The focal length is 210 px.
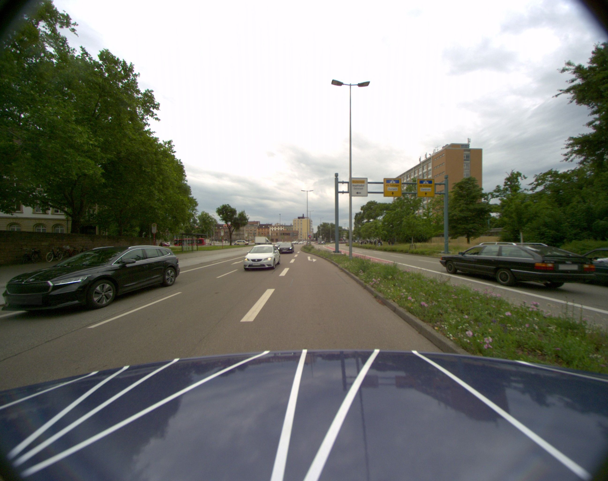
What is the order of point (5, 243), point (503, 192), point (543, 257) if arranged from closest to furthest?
point (543, 257) < point (5, 243) < point (503, 192)

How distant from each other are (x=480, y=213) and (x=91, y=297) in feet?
144

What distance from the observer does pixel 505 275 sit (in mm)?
7018

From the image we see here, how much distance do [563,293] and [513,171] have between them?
35229mm

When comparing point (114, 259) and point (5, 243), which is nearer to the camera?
point (114, 259)

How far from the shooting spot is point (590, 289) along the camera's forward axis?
17.0 feet

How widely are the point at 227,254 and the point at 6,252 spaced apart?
17.8 meters

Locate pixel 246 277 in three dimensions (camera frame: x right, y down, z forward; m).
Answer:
(-2.92, 1.72, 10.60)

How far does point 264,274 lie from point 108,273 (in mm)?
6413

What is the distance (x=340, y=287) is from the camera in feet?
25.1

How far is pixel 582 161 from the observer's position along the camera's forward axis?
14.8 metres

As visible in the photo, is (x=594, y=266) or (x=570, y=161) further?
(x=570, y=161)

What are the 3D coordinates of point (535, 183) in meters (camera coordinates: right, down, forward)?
(30.85, -7.94, 28.60)

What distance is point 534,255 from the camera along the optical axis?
20.6ft

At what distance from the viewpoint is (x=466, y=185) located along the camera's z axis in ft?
108

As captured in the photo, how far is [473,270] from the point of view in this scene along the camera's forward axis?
8.31 metres

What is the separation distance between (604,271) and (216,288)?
442 inches

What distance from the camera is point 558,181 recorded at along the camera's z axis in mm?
23077

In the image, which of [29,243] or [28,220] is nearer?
[29,243]

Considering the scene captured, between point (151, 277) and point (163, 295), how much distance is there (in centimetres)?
74

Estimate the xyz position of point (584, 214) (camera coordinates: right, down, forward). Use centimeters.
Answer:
(2454, -247, 1878)

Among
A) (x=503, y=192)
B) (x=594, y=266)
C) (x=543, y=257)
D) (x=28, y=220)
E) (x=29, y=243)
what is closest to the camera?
(x=594, y=266)

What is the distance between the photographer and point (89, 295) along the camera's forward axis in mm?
5303
